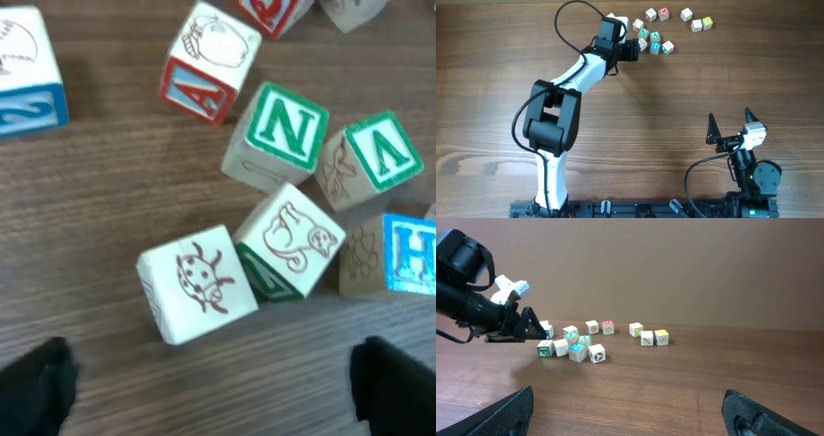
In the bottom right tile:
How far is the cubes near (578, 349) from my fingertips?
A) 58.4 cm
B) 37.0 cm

B

